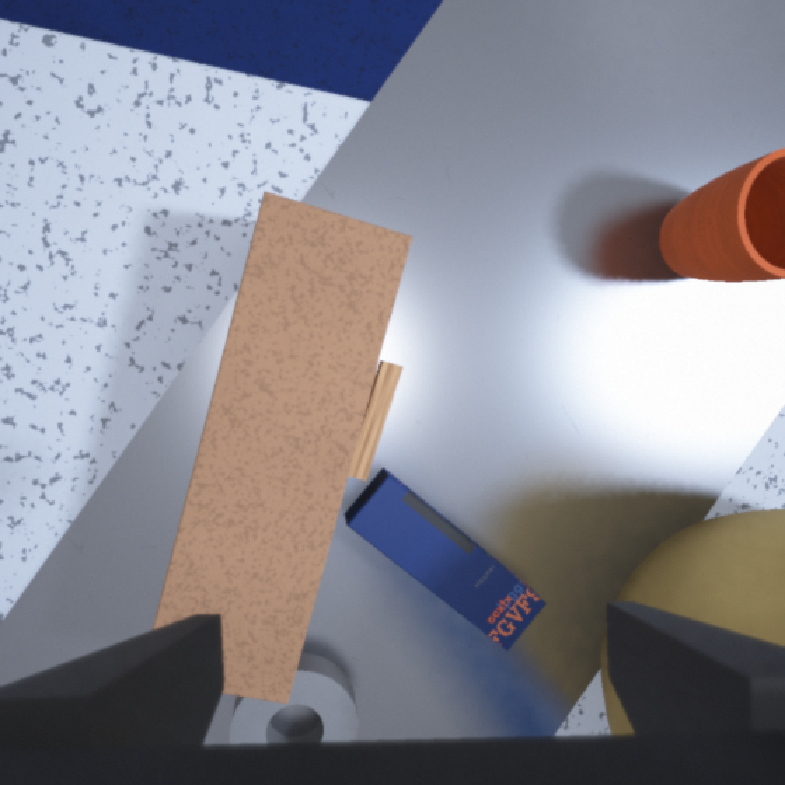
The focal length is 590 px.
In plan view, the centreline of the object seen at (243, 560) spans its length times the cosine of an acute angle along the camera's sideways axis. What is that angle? 75 deg
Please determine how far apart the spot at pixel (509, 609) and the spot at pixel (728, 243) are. 225 millimeters
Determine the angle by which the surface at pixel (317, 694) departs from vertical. 90 deg
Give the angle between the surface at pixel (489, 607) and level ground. 0 deg
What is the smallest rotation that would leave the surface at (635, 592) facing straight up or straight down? 70 deg
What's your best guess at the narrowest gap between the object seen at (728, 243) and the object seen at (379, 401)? 168 millimeters
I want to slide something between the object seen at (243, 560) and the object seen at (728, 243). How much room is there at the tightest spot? 156 millimeters
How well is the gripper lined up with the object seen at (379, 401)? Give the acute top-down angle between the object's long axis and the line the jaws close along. 69 deg
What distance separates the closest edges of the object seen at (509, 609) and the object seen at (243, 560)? 12 millimeters
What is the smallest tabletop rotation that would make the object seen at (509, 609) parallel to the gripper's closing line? 43 deg
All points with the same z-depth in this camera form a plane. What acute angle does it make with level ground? 10 deg
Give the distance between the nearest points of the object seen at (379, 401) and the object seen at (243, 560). 6 millimeters
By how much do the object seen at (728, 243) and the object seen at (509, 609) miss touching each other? 197 millimeters
